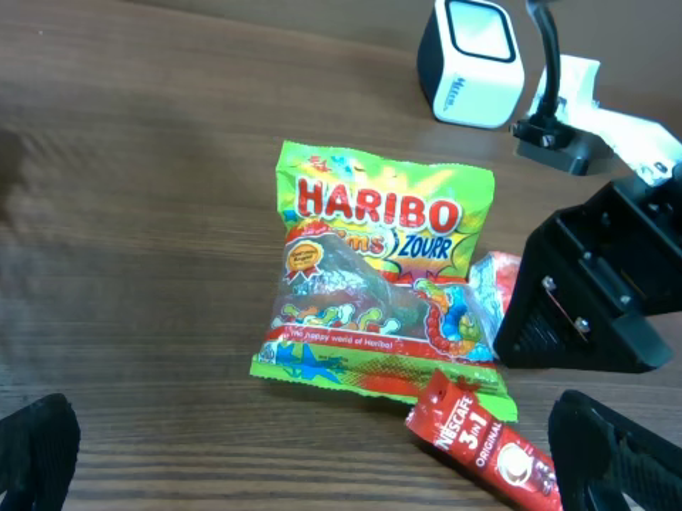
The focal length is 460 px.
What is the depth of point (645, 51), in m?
0.621
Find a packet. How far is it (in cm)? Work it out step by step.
Position in the image: (449, 420)
Edges: (475, 473), (507, 428)
Apparent size = √((507 - 475)² + (473 - 428)²) = 55 px
Real size ≈ 2.7 cm
Distance = focal length · real size / apparent size = 460 · 2.7 / 55 = 22.6 cm
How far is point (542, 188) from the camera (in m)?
0.430
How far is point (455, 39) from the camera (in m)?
0.454
